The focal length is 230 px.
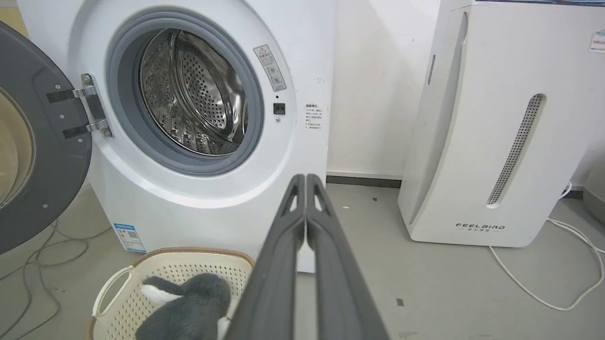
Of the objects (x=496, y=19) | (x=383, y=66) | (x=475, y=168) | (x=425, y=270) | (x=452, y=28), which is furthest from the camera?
(x=383, y=66)

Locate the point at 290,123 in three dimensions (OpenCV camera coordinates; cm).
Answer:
(-2.3, -8.8, 46.1)

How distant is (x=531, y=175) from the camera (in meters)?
0.588

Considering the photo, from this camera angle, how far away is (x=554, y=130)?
0.532 meters

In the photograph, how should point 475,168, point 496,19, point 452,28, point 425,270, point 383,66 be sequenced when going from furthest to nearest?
point 383,66 → point 425,270 → point 475,168 → point 452,28 → point 496,19

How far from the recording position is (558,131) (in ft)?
1.741

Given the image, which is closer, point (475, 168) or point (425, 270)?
point (475, 168)

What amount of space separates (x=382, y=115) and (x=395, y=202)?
1.203ft

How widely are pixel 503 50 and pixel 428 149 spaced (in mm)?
276

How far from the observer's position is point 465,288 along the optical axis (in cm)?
63.0

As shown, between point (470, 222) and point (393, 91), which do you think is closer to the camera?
point (470, 222)

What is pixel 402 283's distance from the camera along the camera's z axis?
651 millimetres

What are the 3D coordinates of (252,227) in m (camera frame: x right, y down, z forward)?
(-0.125, 0.149, 0.586)

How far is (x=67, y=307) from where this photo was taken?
57.7 cm

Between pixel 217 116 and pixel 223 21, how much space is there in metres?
0.525

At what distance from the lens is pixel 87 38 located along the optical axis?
435mm

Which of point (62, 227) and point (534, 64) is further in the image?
point (62, 227)

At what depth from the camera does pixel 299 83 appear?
1.332ft

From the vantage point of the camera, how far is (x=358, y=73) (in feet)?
2.785

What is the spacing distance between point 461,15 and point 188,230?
82.5cm

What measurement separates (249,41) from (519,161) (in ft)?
2.285

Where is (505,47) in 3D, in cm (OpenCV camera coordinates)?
(42.7, -25.3, 47.1)

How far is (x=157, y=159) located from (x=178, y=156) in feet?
0.152
